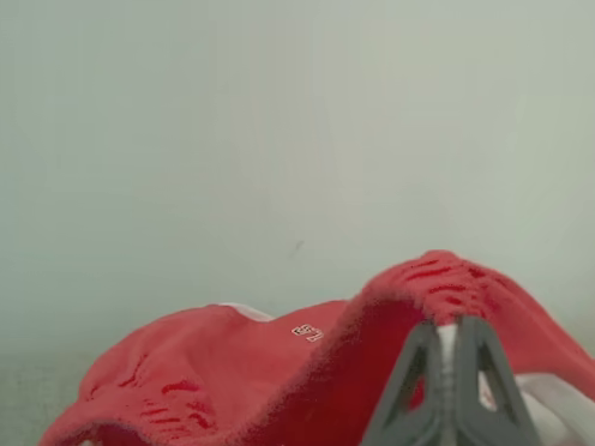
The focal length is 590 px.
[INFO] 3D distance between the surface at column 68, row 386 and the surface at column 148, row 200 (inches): 7.3
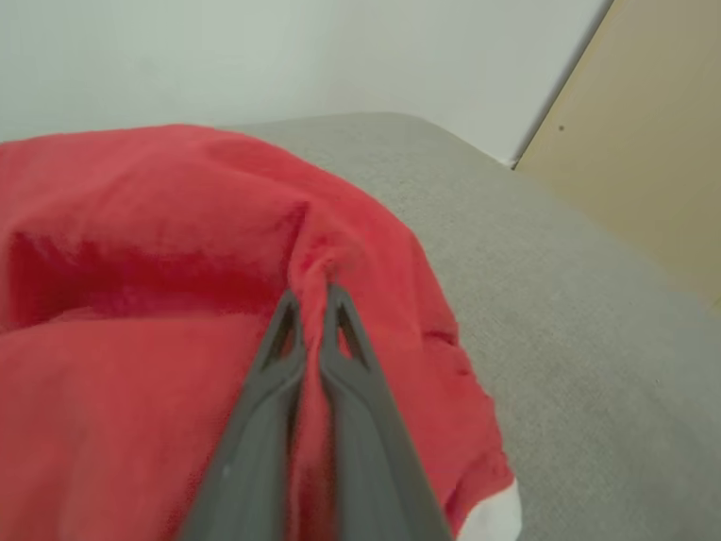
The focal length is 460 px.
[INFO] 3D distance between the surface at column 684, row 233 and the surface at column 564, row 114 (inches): 15.0
